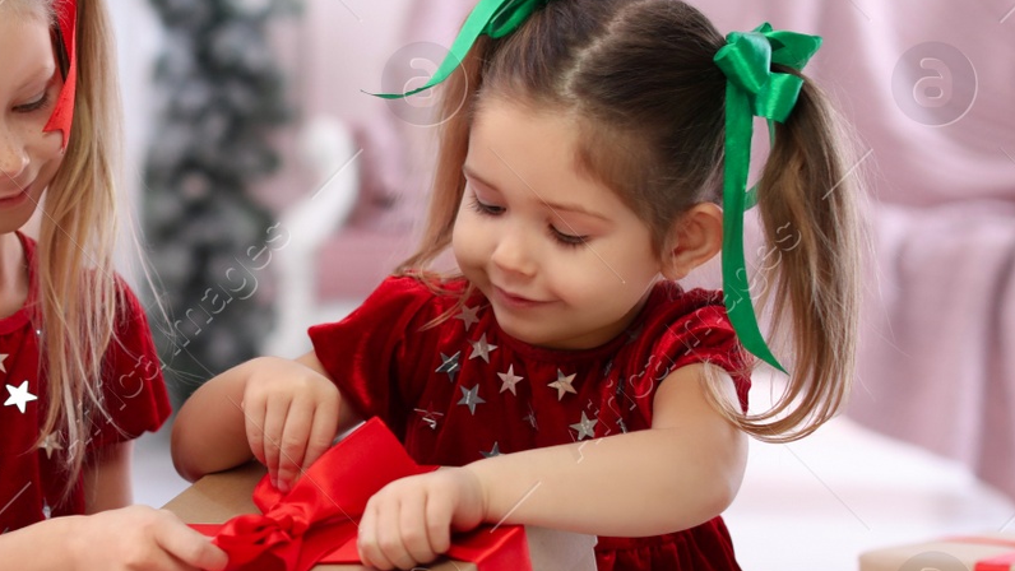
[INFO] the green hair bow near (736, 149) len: 0.6 feet
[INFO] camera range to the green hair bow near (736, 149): 4.4 feet
